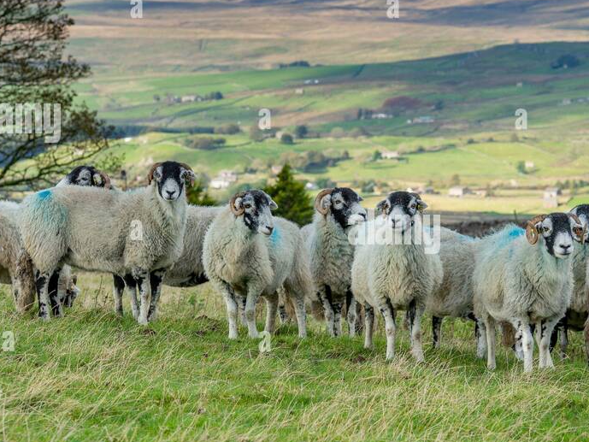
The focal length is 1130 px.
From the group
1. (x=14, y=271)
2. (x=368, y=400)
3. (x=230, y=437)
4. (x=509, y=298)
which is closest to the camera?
(x=230, y=437)

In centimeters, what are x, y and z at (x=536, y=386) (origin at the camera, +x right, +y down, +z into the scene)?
(264, 181, 1219)

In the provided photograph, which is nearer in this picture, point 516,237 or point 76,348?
point 76,348

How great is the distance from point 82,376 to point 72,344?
75.2 inches

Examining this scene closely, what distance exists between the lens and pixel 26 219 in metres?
17.4

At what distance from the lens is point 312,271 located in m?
18.0

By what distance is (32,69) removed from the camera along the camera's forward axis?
39077mm

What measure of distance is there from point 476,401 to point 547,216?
418 cm

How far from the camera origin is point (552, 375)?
532 inches

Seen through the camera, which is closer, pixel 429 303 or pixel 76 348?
pixel 76 348

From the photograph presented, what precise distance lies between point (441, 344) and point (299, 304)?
2.39m

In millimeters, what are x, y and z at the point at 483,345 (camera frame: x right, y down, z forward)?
(2782, 1839, 16521)

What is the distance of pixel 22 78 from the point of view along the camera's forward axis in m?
39.1

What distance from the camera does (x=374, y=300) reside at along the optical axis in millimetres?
15836

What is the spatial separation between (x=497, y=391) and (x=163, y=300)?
37.4 feet

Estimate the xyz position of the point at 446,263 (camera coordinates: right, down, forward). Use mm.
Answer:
(2272, 636, 16838)

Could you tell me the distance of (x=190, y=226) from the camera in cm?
1891

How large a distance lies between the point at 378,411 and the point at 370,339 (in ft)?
18.2

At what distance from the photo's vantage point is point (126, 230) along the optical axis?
680 inches

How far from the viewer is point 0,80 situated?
39.3m

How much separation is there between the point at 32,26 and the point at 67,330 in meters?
26.5

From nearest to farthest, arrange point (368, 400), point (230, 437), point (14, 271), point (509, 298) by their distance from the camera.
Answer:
point (230, 437)
point (368, 400)
point (509, 298)
point (14, 271)

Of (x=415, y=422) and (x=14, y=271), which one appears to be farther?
(x=14, y=271)
